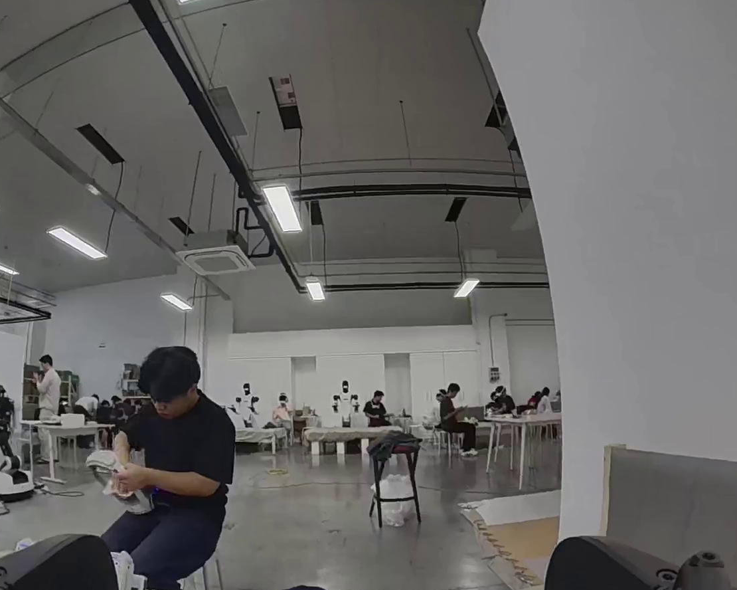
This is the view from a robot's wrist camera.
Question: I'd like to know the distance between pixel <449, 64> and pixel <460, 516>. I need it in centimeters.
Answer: I'd say 548.7 centimeters.

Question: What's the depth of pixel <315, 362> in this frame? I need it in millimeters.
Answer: I'd estimate 8857 millimeters.

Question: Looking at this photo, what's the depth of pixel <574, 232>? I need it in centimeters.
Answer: The depth is 129.6 centimeters.

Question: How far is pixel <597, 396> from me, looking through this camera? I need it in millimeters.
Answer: About 1122 millimeters.

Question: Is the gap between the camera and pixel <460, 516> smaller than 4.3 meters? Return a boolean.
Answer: True

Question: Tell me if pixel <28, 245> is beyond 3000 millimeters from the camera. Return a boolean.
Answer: True

